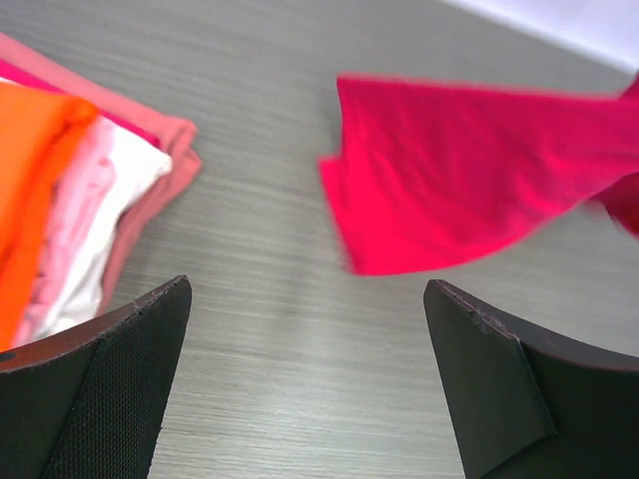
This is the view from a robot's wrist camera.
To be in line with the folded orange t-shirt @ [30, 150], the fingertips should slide 16.0 cm to the left.
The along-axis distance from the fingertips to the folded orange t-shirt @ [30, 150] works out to 10.0 cm.
